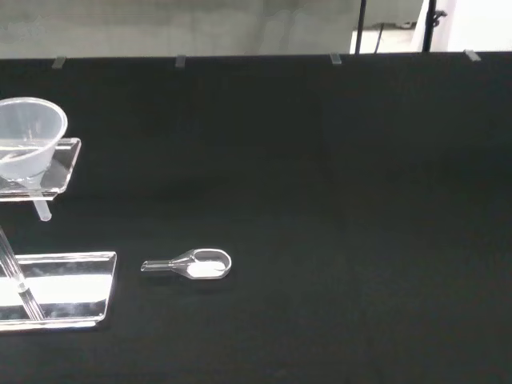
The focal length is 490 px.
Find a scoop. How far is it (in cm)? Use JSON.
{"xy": [193, 265], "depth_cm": 58.6}
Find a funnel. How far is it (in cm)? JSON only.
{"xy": [28, 137], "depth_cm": 44.9}
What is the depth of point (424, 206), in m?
0.683
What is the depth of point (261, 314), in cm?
54.7
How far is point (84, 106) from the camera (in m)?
0.852
